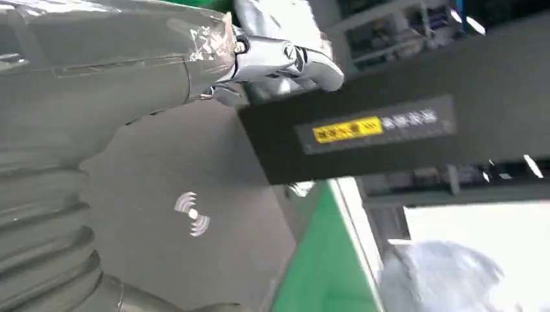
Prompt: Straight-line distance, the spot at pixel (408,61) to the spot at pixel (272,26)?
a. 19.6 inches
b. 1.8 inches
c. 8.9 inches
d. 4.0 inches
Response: c.

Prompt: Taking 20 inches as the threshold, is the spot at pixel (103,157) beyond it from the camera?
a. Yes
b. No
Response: b.

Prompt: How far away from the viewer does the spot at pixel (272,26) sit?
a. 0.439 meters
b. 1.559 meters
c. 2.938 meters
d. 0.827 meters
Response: a.

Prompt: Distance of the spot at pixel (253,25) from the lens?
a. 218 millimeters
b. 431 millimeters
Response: b.

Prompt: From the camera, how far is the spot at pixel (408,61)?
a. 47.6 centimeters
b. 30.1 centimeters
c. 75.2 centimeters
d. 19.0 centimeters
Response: b.

